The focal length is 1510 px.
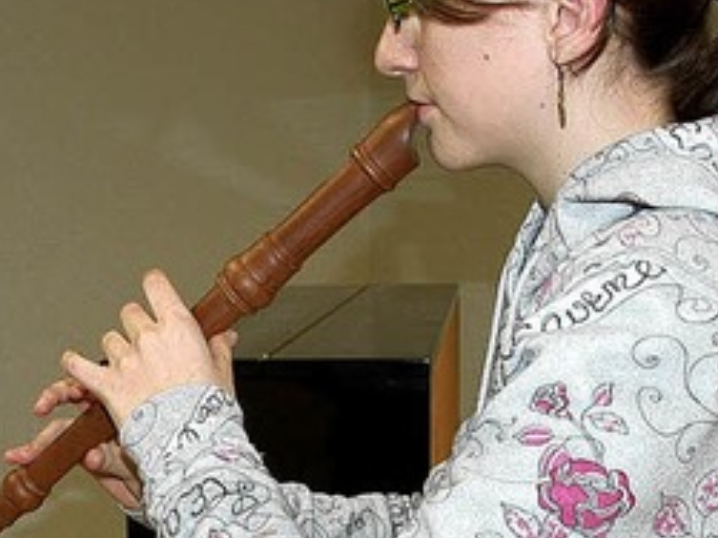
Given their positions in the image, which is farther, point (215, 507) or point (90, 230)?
point (90, 230)

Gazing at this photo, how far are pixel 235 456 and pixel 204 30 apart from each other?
389cm

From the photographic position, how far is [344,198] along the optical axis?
46.5 inches

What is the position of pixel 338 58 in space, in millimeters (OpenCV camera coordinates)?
(-70, -681, 4970)

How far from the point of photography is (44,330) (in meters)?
4.23

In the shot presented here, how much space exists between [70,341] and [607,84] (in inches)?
141

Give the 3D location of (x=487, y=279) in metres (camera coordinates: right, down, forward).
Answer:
(0.40, 0.03, 4.77)

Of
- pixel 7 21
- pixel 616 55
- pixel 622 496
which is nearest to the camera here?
pixel 622 496

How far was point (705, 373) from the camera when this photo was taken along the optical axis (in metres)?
0.74

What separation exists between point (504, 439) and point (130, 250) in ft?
12.4

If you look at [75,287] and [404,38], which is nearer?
[404,38]

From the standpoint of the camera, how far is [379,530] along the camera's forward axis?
3.66ft

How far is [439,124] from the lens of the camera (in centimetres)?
92

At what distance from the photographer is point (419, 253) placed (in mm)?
4951

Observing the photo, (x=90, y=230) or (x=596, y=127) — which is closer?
(x=596, y=127)

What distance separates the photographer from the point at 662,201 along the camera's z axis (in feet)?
2.66

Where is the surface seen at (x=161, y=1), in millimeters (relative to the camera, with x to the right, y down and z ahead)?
(-586, -791, 4484)

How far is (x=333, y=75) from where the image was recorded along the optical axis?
16.3 feet

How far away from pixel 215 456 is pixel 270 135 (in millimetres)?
4019

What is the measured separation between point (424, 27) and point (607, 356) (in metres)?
0.26

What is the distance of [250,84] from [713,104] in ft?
12.8

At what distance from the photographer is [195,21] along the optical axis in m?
4.57

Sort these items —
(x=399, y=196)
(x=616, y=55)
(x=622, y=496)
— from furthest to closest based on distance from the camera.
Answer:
(x=399, y=196)
(x=616, y=55)
(x=622, y=496)
